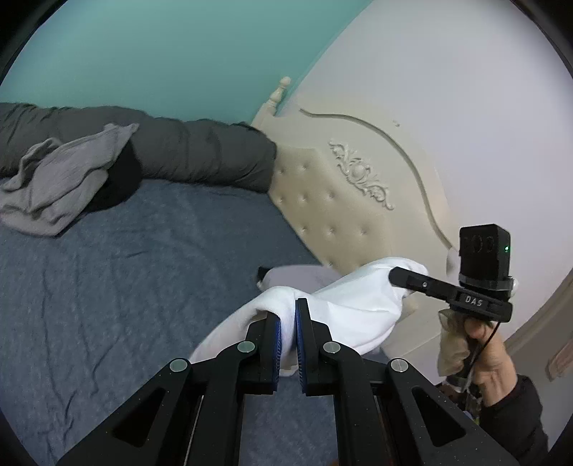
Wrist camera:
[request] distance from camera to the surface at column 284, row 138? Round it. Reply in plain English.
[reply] Roughly 104 cm.
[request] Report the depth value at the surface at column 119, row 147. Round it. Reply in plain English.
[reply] Looks like 59 cm.
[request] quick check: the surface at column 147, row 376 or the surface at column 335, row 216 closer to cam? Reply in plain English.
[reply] The surface at column 147, row 376 is in front.
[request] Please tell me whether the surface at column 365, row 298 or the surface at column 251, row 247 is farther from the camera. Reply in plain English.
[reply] It's the surface at column 251, row 247.
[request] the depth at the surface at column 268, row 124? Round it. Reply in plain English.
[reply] 111 cm from the camera.
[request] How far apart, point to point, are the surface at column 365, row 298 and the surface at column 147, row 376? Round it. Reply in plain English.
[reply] They're about 46 cm apart.
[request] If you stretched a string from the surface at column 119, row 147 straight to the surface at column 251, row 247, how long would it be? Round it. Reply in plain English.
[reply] My estimate is 67 cm.
